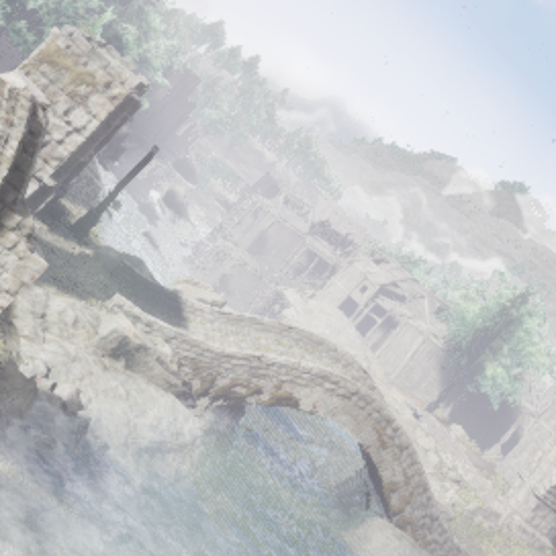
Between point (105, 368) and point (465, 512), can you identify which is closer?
point (105, 368)

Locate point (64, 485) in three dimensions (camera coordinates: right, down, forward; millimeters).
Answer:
(-4561, 4406, 17335)

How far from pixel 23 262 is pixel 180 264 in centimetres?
4161

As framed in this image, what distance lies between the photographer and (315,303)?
202ft

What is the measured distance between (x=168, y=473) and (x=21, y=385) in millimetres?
6118

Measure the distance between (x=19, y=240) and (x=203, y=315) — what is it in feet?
59.3

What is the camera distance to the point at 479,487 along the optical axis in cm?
4016

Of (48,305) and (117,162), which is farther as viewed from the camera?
(117,162)

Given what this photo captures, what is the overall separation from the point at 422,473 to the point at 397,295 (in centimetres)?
4857

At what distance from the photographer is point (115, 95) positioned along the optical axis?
20064mm

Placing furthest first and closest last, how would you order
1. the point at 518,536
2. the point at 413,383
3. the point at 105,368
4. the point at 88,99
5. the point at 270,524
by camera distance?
the point at 413,383, the point at 518,536, the point at 270,524, the point at 105,368, the point at 88,99

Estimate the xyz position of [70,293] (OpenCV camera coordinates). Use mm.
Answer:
(-6490, 201, 23606)

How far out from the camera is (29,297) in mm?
20430

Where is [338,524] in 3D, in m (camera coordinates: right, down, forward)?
(2.76, 9.57, 28.96)

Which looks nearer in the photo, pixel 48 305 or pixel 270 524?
pixel 48 305

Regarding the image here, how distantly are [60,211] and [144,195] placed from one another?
43.5m

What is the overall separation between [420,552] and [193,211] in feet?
182

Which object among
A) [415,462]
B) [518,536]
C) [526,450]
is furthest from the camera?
[526,450]

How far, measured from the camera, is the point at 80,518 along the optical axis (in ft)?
56.6

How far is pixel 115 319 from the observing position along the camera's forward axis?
22.7 metres

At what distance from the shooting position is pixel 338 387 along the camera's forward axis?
26.6m

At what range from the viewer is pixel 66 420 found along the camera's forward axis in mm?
18355

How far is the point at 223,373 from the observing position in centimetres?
2560
